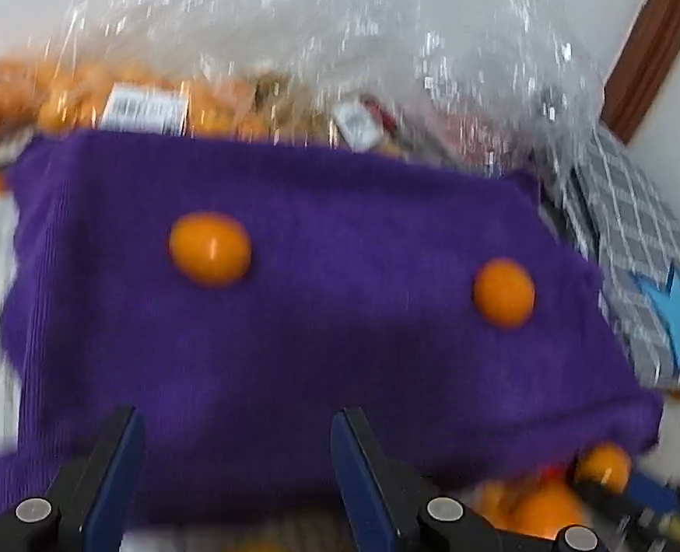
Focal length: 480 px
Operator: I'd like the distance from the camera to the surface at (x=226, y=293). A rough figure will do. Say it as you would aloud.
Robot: nine inches
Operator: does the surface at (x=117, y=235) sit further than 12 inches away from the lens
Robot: no
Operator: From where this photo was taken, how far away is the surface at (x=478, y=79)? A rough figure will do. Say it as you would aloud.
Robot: fifteen inches
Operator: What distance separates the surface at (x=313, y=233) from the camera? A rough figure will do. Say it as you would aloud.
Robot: eleven inches
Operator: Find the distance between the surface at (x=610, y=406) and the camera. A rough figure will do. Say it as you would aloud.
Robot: ten inches
